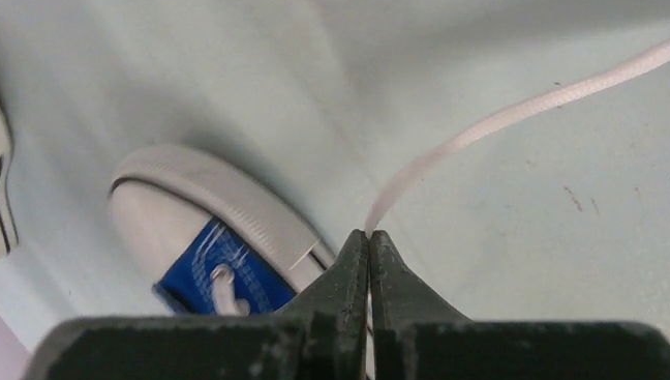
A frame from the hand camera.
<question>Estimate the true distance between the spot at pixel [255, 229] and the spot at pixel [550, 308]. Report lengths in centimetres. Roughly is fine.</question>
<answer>about 12 cm</answer>
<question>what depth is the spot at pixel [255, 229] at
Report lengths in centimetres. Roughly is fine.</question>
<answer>about 20 cm</answer>
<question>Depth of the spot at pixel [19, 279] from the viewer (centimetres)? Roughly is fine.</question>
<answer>about 50 cm</answer>
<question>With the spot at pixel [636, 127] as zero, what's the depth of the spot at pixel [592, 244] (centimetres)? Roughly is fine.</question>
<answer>about 2 cm</answer>
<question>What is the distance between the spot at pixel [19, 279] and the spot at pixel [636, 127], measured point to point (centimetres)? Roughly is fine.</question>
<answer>about 58 cm</answer>
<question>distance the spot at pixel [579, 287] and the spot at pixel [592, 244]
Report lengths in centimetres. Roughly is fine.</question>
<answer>about 2 cm</answer>
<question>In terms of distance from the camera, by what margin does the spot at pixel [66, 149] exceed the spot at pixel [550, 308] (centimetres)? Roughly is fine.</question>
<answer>about 15 cm</answer>
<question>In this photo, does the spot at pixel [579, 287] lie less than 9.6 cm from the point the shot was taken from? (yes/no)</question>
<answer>no</answer>
